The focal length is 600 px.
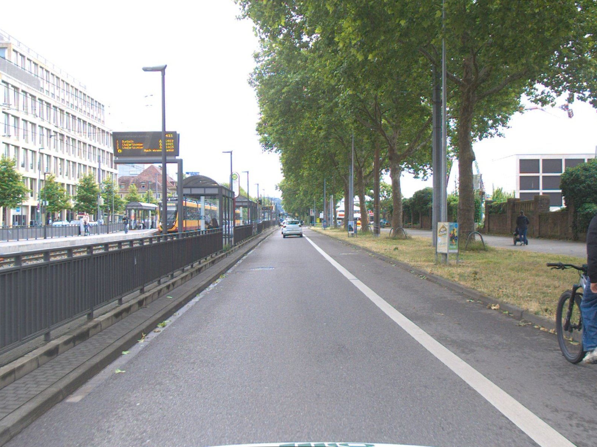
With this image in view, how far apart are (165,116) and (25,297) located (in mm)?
8418

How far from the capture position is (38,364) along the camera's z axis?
19.1ft

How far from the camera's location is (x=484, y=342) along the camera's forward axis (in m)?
7.42

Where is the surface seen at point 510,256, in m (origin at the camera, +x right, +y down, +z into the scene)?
(6.98, 1.05, 19.87)

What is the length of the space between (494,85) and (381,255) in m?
8.98

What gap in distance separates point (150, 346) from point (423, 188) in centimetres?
6497

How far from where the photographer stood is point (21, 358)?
562 centimetres

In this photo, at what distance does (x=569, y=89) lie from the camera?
25.6 m

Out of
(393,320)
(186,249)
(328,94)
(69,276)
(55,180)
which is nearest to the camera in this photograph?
(69,276)

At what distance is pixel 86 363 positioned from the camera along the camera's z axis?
612 centimetres

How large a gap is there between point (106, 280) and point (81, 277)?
1.07 metres

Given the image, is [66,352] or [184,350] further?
[184,350]

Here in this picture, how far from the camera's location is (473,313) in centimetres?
972

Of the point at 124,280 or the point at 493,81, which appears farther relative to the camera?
the point at 493,81

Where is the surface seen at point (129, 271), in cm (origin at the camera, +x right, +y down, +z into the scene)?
(-272, 74, 969)

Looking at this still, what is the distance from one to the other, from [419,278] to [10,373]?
11.2 metres

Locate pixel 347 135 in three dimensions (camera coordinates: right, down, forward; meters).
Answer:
(3.98, -6.83, 48.94)

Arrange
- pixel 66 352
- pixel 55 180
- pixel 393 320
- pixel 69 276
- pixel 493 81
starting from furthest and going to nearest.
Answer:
pixel 55 180 → pixel 493 81 → pixel 393 320 → pixel 69 276 → pixel 66 352

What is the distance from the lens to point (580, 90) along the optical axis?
24205 mm

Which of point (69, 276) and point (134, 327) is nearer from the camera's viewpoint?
point (69, 276)

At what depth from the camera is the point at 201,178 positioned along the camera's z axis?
24.2 metres

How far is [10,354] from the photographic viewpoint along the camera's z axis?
5572 millimetres

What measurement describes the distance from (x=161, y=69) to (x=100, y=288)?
22.5 ft
